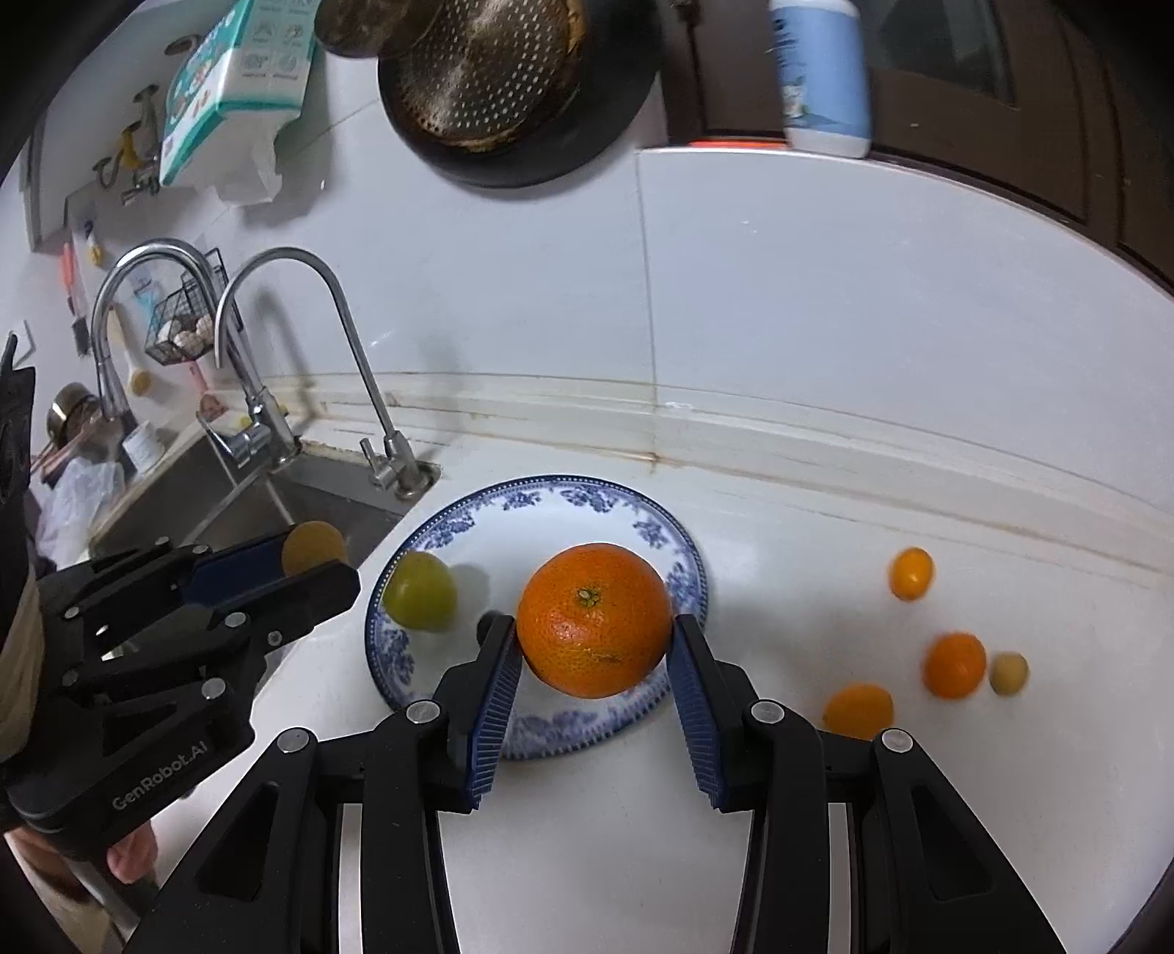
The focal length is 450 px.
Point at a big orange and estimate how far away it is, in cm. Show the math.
Location: (593, 610)
Edges: (522, 648), (666, 592)
Apparent size = √((666 - 522)² + (648 - 592)²) = 155 px
True size ≈ 3.9 cm
Distance = focal length × true size / apparent size = 450 × 3.9 / 155 = 11.3 cm
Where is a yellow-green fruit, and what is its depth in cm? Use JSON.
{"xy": [422, 591], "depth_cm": 24.8}
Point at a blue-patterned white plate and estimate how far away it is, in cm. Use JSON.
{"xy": [507, 528], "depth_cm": 33.2}
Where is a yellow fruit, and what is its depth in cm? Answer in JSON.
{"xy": [910, 574], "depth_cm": 23.0}
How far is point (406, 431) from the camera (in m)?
0.480
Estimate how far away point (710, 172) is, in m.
0.224
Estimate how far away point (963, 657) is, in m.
0.173
